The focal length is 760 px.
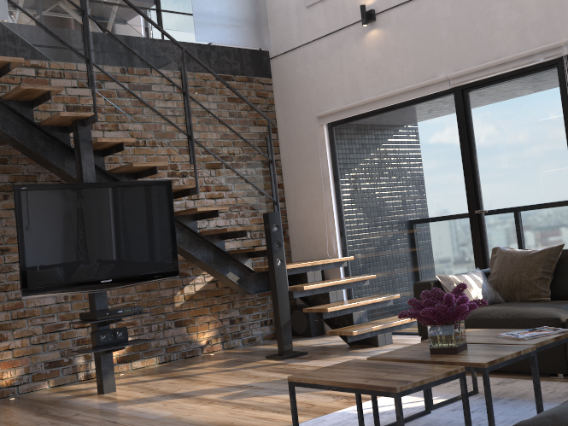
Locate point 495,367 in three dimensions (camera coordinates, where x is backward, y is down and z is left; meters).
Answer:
(-3.09, 0.64, -0.87)

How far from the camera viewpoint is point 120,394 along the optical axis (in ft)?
17.8

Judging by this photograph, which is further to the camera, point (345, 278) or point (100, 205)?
point (345, 278)

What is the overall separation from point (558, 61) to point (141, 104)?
3112 millimetres

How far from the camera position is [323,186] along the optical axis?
7.38 m

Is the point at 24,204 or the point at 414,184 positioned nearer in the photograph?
the point at 24,204

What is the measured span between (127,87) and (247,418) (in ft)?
9.03

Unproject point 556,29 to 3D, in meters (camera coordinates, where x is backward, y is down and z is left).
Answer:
(-5.37, -1.33, -1.97)

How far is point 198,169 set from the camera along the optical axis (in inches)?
283

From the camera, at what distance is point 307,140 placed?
7.52 metres

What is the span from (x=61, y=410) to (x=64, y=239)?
3.74ft

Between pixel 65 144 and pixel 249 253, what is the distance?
1888 mm

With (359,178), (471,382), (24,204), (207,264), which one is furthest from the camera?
(359,178)

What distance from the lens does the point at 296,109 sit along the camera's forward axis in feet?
25.0

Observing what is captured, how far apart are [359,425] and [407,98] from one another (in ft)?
11.9

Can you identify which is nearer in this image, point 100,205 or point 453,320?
point 453,320

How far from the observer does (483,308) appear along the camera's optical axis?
15.5 feet

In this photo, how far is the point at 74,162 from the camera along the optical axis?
5923 millimetres

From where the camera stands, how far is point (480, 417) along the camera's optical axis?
3.57m

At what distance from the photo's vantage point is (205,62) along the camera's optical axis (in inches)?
290

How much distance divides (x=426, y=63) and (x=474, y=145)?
82 centimetres

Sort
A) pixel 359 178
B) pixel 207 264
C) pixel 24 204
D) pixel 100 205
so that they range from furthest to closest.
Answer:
pixel 359 178 > pixel 207 264 > pixel 100 205 > pixel 24 204

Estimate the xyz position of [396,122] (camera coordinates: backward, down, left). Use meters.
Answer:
(-6.69, -0.81, -1.00)
